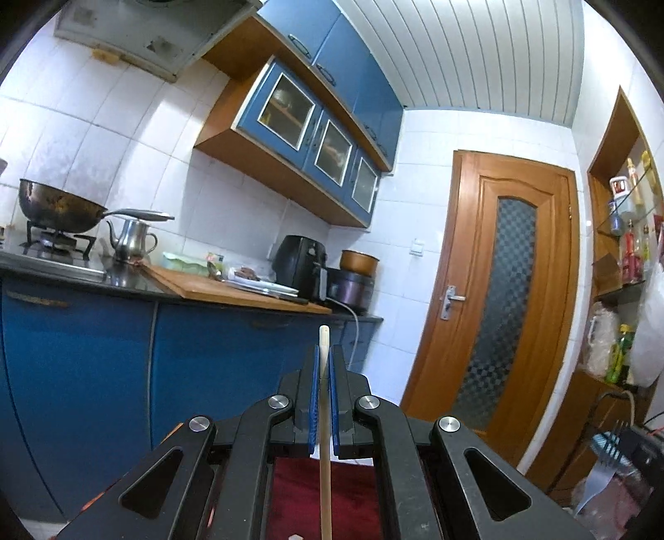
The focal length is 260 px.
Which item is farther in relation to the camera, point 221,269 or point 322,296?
point 322,296

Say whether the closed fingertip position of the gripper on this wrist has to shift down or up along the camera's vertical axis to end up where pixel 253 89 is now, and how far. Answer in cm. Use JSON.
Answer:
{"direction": "up", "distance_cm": 73.9}

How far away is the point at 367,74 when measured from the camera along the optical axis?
109.5cm

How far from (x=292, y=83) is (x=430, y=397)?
1633 mm

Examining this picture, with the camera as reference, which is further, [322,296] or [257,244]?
[257,244]

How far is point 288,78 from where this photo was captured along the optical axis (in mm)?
795

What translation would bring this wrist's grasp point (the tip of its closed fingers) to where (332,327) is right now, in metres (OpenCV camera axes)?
(0.024, 0.150, 0.950)

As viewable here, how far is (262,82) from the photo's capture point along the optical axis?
0.716 metres

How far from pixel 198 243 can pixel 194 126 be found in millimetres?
517

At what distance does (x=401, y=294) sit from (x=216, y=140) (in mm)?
1227

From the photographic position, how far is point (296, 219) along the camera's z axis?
147.2 centimetres

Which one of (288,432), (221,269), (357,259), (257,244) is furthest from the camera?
(357,259)

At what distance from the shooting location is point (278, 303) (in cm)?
71.7

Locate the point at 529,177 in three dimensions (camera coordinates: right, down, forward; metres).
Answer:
(1.191, -0.624, 1.056)

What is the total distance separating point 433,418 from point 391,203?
4.291 ft

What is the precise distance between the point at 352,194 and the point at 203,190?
2.546ft

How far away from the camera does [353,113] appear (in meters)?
1.081

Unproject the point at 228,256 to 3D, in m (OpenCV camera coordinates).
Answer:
(-0.464, -0.129, 1.143)

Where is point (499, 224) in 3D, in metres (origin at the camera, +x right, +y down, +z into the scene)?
(0.939, -0.327, 1.136)

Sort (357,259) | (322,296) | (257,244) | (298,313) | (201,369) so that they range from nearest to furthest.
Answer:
1. (201,369)
2. (298,313)
3. (322,296)
4. (257,244)
5. (357,259)

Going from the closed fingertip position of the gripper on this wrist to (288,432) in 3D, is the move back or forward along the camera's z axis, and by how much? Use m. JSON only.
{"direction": "back", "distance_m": 0.060}

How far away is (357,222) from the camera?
1534 millimetres

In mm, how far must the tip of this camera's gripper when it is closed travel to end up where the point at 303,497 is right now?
291

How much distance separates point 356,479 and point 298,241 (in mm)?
984

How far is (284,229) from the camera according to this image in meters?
1.411

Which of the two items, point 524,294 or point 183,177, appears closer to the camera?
point 183,177

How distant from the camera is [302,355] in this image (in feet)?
3.080
